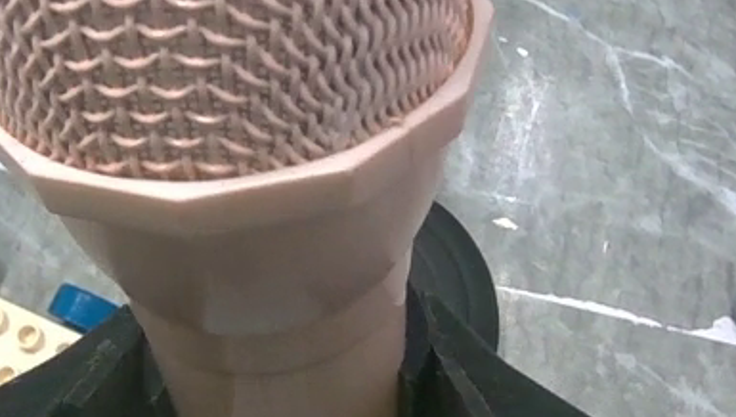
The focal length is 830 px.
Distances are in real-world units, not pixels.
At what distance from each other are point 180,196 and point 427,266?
24.1 centimetres

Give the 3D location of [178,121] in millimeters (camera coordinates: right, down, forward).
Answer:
(-17, -8, 72)

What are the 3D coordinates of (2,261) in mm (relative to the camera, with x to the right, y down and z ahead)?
(-151, 22, 333)

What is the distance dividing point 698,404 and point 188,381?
248 mm

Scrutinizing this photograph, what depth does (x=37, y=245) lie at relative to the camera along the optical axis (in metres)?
0.34

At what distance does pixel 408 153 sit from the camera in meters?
0.08

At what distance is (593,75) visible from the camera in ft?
1.14

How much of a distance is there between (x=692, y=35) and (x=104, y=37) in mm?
328

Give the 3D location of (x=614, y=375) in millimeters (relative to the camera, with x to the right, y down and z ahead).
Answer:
(90, 61, 309)

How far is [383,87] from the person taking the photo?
7.8 cm

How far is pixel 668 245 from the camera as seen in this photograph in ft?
1.06

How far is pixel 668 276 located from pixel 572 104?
78 mm

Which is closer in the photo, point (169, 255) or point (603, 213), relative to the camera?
point (169, 255)

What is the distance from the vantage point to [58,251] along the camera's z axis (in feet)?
1.09

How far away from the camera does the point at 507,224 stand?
329 mm

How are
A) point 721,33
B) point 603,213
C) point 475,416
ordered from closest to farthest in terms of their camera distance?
point 475,416
point 603,213
point 721,33

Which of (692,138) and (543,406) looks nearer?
(543,406)

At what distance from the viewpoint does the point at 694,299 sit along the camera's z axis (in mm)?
317

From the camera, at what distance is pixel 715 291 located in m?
0.32

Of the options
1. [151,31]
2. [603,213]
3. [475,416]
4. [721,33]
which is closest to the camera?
[151,31]

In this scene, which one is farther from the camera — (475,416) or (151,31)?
(475,416)

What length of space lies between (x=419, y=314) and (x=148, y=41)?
0.240 ft
